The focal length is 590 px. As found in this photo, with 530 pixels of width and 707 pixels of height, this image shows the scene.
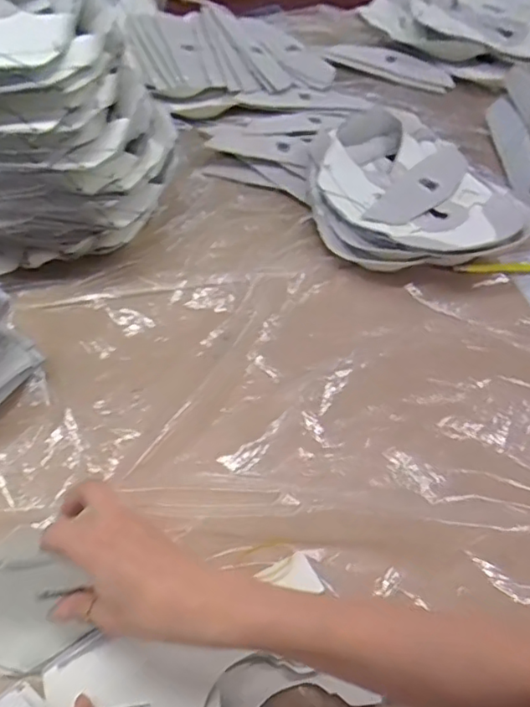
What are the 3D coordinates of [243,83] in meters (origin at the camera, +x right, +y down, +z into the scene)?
(-0.030, -0.353, 0.834)

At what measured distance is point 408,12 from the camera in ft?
3.204

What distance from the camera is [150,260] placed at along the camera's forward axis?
62.7 cm

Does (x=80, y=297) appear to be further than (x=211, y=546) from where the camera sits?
Yes

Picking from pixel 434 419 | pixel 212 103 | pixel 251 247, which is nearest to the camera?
pixel 434 419

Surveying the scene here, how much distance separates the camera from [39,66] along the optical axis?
19.18 inches

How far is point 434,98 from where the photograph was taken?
0.886 meters

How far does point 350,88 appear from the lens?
884mm

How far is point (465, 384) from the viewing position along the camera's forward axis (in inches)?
22.26

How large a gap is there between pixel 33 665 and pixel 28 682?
1.2 centimetres

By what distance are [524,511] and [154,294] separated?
1.325ft

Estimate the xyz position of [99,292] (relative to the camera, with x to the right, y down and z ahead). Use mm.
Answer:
(-169, -60, 605)

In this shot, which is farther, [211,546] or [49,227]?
[49,227]

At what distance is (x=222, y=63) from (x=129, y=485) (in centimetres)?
61.7

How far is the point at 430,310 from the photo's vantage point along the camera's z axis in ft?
2.061

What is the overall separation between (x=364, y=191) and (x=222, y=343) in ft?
0.825

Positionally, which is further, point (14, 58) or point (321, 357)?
point (321, 357)

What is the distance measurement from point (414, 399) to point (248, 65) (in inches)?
21.55

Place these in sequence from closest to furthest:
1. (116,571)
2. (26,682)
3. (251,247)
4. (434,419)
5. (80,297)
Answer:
(116,571) < (26,682) < (434,419) < (80,297) < (251,247)

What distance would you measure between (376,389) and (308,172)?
30.4cm

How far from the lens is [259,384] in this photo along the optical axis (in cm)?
56.2

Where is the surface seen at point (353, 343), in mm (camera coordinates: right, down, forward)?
(86, -8, 587)

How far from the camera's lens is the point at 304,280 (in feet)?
2.073
